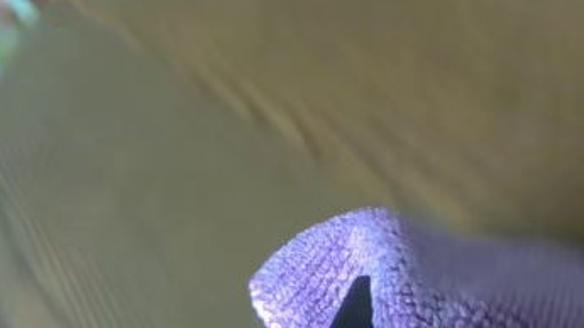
The camera is separated from the surface at column 281, row 139 by 334 mm.
The distance between the lens and the surface at column 522, row 163 is 229 mm.
The surface at column 38, row 93 is farther from the camera than the surface at column 361, row 132 by 295 mm.
Seen from the camera, the surface at column 183, row 298 lies at a depth of 342 mm.
Of the surface at column 44, row 252 and the surface at column 181, row 303, the camera is farther from the surface at column 44, row 252.
The Euclidean distance from the surface at column 38, row 93 to the surface at column 361, row 132 measures 416 mm.
